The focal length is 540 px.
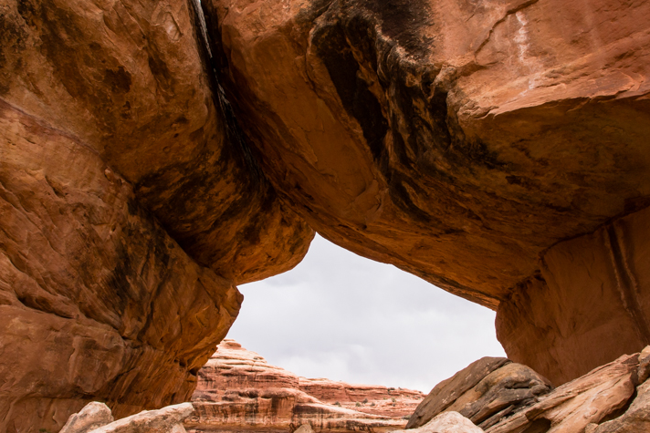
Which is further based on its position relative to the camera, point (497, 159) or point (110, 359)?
point (110, 359)

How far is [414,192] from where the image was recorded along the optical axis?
8044 millimetres

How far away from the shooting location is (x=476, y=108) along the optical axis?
6.02 m

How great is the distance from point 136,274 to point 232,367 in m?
14.8

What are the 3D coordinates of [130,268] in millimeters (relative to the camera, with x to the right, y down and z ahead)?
(-3152, 852, 8853)

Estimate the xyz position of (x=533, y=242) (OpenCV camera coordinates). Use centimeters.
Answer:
(325, 42, 838)

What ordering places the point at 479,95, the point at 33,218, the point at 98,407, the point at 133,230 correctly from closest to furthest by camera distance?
the point at 98,407 → the point at 479,95 → the point at 33,218 → the point at 133,230

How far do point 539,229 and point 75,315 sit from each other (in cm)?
691

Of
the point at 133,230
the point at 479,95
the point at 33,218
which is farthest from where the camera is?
the point at 133,230

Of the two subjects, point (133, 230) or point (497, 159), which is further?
point (133, 230)

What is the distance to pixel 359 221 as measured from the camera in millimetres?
9708

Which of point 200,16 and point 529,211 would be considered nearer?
point 529,211

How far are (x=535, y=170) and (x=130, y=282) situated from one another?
250 inches

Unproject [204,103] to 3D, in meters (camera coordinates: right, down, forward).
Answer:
(-1.83, -1.72, 8.51)

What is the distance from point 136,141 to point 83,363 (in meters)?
3.38

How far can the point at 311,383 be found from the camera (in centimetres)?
2569

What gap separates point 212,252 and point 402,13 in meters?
6.20

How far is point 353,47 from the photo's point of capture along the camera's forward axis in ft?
23.7

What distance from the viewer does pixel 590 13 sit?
5.68 metres

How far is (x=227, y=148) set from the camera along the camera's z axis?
965cm

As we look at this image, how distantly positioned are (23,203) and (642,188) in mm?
7908

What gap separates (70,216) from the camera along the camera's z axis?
774 centimetres

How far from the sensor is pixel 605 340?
289 inches
